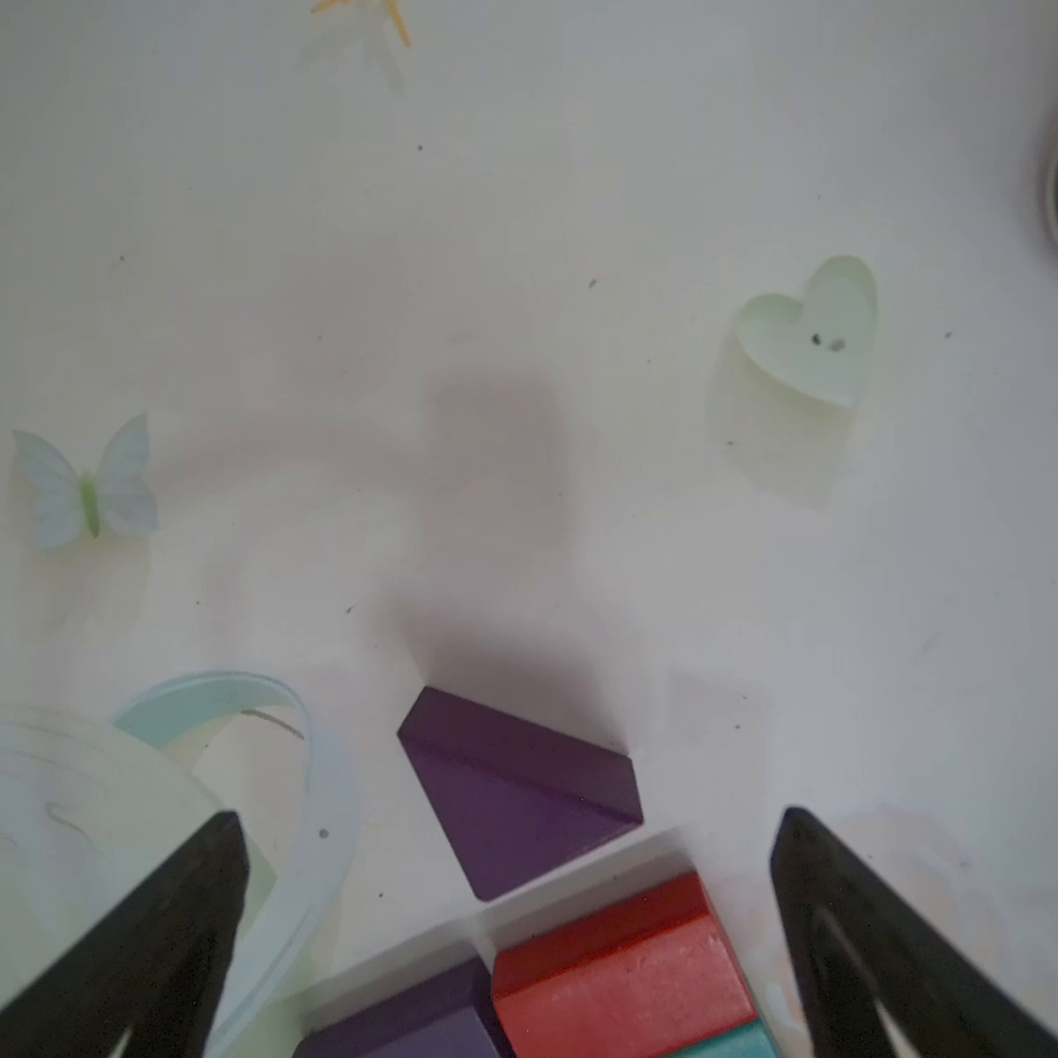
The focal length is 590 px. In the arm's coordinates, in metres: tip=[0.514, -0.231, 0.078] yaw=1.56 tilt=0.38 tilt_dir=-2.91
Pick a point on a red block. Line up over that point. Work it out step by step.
Red block: at (626, 986)
Spot straight below the gripper: (540, 683)
Gap right in the picture ≈ 0.024 m
Gap up in the picture ≈ -0.071 m
Picture right, in the arm's axes = (cos(yaw), sin(yaw)) = (cos(1.56), sin(1.56)) = (0.011, 1.000)
Picture up, in the arm's axes = (-sin(yaw), cos(yaw)) = (-1.000, 0.011)
Move = gap right × picture right + gap up × picture up = 0.024 × (0.011, 1.000) + (-0.071) × (-1.000, 0.011) = (0.071, 0.023) m
Target = tip + move = (0.514, -0.231) + (0.071, 0.023) = (0.585, -0.208) m
Length of the move = √(0.071² + 0.023²) = 0.075 m
Lined up before the move (within 0.02 m)? 0.075 ≥ 0.02, so no
